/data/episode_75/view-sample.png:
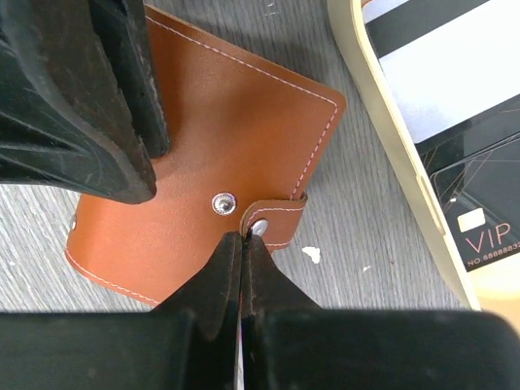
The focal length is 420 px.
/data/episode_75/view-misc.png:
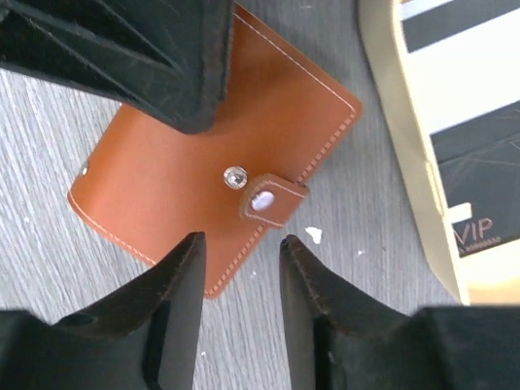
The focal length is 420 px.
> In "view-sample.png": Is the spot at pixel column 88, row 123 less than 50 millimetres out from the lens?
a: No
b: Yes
a
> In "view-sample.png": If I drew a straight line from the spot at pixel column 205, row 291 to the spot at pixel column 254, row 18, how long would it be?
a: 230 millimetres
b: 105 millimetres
b
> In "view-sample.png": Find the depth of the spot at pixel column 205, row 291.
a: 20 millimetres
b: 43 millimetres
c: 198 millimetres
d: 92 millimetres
d
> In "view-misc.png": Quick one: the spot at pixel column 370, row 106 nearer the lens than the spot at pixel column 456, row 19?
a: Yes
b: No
b
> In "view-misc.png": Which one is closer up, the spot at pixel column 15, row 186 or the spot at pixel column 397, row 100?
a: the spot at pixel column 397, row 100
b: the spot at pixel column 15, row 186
a
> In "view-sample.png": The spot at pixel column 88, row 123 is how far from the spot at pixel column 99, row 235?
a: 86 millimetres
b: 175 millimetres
a
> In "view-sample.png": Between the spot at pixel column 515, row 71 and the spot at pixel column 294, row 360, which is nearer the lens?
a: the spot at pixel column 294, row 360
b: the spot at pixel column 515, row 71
a
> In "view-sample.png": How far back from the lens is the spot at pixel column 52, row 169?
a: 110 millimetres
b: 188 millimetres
a
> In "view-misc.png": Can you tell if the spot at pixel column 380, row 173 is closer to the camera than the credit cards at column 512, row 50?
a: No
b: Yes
a
